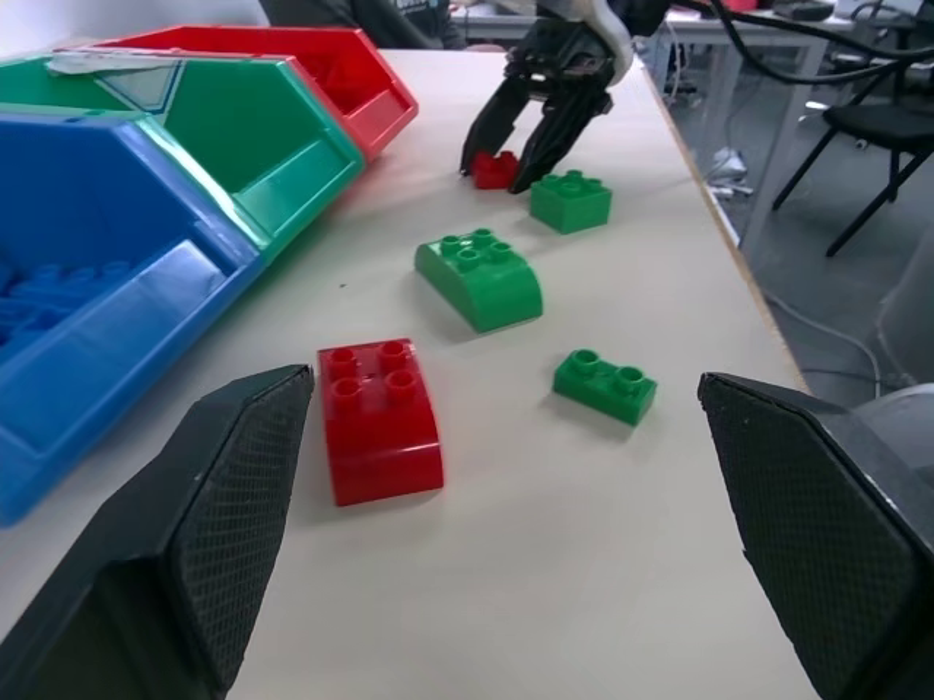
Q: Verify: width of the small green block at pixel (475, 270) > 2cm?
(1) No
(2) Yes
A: 2
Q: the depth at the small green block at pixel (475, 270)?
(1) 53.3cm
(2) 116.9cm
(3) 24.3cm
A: 3
